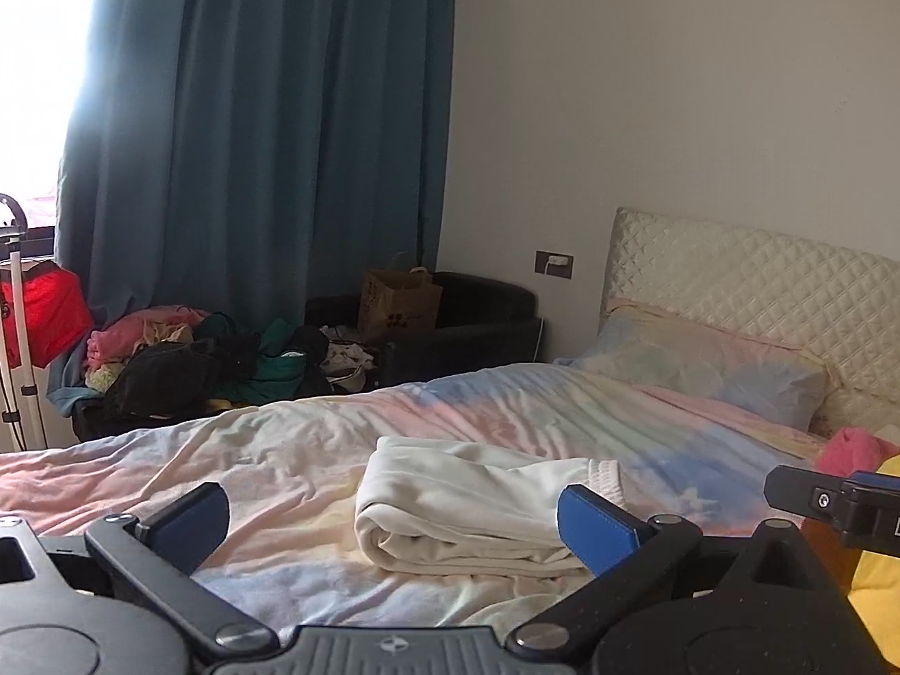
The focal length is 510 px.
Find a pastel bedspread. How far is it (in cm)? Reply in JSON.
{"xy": [186, 464], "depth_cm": 70.8}
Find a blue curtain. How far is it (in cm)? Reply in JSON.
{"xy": [268, 107], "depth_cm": 171.0}
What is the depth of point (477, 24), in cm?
184.2
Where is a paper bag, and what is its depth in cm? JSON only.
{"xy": [398, 298], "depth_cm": 196.1}
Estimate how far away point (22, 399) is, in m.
1.264
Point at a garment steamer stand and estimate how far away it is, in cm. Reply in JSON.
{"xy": [5, 312], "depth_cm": 110.5}
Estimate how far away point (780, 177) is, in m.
1.051
